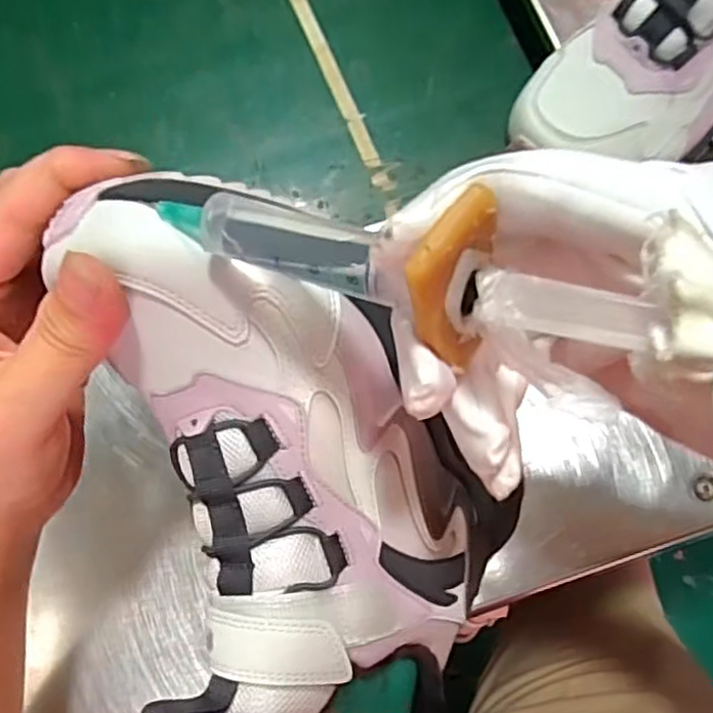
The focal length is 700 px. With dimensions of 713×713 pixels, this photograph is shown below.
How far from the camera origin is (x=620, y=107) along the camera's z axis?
392 millimetres

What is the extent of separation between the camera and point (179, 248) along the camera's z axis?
20.8 cm

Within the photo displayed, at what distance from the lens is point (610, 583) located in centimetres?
59.7

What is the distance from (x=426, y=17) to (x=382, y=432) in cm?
40.3

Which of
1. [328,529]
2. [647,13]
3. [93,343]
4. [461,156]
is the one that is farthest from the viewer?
[461,156]

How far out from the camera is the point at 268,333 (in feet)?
0.724

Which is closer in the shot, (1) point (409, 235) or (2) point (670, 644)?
(1) point (409, 235)

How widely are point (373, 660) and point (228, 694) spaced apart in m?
0.054

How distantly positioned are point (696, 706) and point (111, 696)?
1.385 ft

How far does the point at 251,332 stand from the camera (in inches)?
8.68

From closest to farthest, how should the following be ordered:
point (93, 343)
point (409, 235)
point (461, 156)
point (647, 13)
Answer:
point (409, 235) → point (93, 343) → point (647, 13) → point (461, 156)

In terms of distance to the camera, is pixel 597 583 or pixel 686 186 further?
pixel 597 583

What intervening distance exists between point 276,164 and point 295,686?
1.198 feet

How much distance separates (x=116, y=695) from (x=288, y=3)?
0.481 meters

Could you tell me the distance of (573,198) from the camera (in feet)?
0.535

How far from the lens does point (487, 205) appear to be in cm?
15.4

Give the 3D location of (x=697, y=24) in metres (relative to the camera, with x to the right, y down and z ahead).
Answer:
(0.172, -0.163, 0.379)

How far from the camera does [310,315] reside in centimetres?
22.2

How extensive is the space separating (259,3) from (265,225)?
16.09 inches

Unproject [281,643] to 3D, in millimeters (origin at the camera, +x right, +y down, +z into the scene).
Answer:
(-25, 97, 220)

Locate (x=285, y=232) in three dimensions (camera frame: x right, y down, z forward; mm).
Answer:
(-20, -34, 207)

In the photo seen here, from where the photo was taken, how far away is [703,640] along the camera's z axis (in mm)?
1038

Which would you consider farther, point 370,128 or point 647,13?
point 370,128
